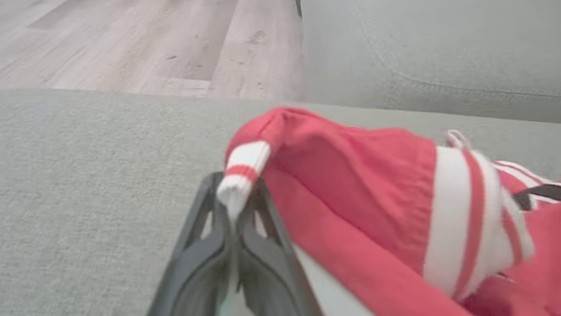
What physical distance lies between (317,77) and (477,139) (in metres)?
0.501

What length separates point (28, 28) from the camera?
4.478 ft

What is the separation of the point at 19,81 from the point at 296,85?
78.1cm

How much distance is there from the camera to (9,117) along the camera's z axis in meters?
0.305

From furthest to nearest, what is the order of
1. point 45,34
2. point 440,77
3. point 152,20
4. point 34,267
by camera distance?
point 152,20
point 45,34
point 440,77
point 34,267

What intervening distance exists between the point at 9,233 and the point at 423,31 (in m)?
0.556

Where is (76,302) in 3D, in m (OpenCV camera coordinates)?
(-0.092, 0.065, 0.176)

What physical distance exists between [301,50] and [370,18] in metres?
0.760

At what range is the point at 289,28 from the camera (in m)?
1.558

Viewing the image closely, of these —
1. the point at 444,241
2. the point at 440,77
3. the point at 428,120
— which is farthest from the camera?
the point at 440,77

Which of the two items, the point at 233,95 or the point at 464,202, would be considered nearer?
the point at 464,202

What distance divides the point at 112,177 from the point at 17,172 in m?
0.064

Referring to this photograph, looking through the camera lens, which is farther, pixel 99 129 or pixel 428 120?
pixel 428 120

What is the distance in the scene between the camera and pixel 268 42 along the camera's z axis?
4.697 ft

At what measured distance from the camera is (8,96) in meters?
0.344

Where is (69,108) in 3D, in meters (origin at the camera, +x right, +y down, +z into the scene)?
(-0.177, -0.041, 0.326)

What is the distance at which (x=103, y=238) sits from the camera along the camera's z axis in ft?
0.680

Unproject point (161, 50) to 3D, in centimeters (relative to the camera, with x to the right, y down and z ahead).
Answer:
(-38.7, -35.0, 129.9)

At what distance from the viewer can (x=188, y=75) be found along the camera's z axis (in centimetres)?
118.2

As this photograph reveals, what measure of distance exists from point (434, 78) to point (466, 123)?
0.174m

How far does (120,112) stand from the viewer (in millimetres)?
327

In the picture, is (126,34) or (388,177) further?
(126,34)

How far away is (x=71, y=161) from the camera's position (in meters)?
0.259
